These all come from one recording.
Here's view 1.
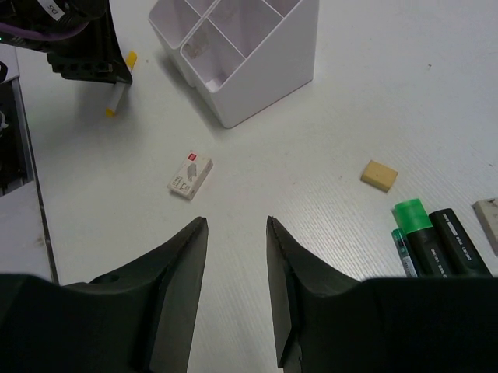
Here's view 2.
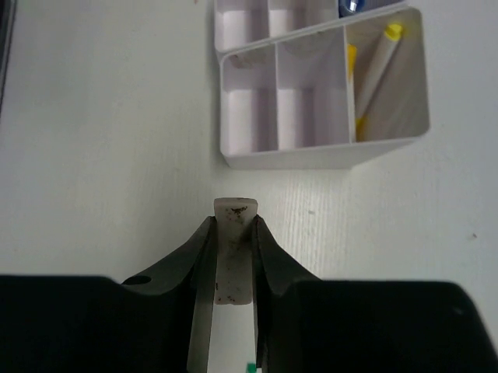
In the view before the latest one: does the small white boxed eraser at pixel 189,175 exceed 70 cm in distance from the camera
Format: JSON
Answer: {"value": false}
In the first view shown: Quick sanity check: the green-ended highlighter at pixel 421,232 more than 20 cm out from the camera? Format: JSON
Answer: {"value": true}
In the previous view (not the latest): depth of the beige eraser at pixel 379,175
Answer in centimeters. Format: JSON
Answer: {"value_cm": 32.8}
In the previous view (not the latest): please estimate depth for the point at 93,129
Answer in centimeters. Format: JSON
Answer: {"value_cm": 43.9}
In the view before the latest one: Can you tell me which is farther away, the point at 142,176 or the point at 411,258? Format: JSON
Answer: {"value": "point at 142,176"}
